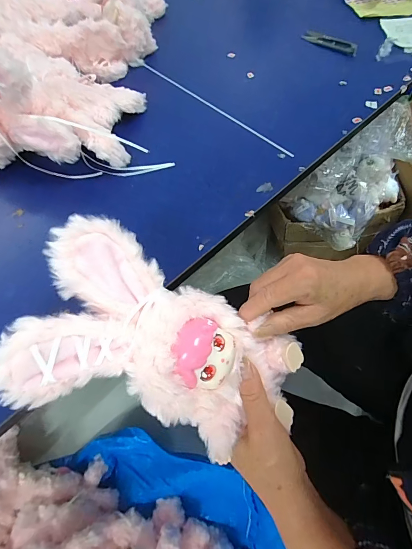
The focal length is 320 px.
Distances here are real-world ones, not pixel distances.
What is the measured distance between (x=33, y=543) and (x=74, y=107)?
722mm

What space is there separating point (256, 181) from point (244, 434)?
268 millimetres

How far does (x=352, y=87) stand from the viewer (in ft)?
1.419

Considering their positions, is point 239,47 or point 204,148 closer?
point 204,148

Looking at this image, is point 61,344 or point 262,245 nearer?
point 61,344

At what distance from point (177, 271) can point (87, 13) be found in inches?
22.02

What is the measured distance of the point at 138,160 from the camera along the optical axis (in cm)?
41.5

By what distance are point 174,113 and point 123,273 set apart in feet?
1.012

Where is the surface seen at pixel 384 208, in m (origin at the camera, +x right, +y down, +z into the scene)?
(0.410, -0.156, 0.684)

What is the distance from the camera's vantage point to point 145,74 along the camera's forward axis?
20.14 inches

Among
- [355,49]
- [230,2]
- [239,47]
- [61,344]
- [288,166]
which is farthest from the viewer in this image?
[230,2]

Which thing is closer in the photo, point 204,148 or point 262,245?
point 204,148

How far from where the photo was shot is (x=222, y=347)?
0.265m

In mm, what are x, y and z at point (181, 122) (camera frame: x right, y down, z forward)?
(-33, -226, 452)

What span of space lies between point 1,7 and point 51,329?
22.27 inches

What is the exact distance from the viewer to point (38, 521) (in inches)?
26.31

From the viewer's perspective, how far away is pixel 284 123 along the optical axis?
42.1 cm

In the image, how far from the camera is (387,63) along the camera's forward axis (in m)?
0.441

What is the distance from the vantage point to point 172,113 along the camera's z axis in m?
0.460

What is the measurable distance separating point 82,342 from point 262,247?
60.3 centimetres

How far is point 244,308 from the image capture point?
0.281 meters

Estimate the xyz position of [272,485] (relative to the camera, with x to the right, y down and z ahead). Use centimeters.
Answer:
(5.3, 15.8, 26.2)

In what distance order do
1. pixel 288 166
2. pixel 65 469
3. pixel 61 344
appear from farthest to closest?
pixel 65 469 > pixel 288 166 > pixel 61 344
